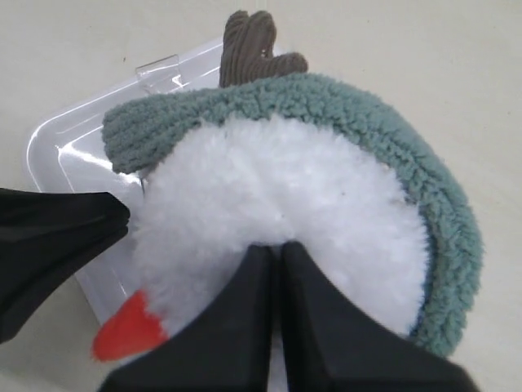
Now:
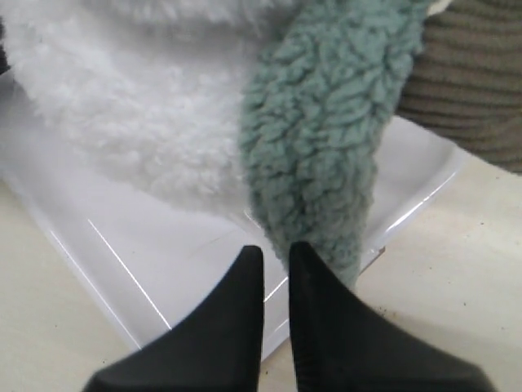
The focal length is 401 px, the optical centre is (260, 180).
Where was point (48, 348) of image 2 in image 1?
out of view
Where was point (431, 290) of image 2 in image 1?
out of view
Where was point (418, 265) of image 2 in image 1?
out of view
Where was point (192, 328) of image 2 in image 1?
on the gripper
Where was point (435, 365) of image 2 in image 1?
on the gripper
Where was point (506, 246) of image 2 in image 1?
out of view
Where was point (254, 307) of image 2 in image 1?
on the gripper
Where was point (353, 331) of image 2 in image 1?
on the gripper
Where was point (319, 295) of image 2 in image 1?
on the gripper
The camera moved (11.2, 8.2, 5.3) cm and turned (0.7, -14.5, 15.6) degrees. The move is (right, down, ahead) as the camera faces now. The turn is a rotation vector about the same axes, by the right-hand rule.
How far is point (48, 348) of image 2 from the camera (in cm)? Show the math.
Match in image 1: out of view, so can't triangulate
Estimated depth: about 22.6 cm
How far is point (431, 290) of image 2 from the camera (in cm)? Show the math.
Match in image 1: out of view, so can't triangulate
Estimated depth: about 19.8 cm
